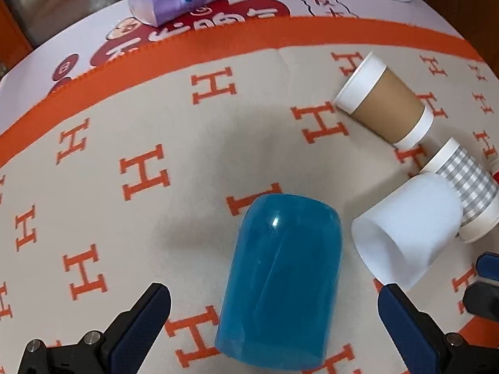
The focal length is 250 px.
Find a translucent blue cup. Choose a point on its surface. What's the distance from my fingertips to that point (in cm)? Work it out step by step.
Where the fingertips would meet: at (271, 280), depth ≈ 13.1 cm
Translucent blue cup: at (276, 315), depth ≈ 12.7 cm
Forward = object depth - fingertip depth = 12.7 - 13.1 = -0.4 cm
Right of the fingertips ≈ 0.3 cm
Down from the fingertips ≈ 2.0 cm
Distance = √(forward² + right² + down²) = √((-0.4)² + 0.3² + 2.0²) = 2.1 cm
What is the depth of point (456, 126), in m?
0.246
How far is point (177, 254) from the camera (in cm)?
18.2
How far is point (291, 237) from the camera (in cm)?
13.8
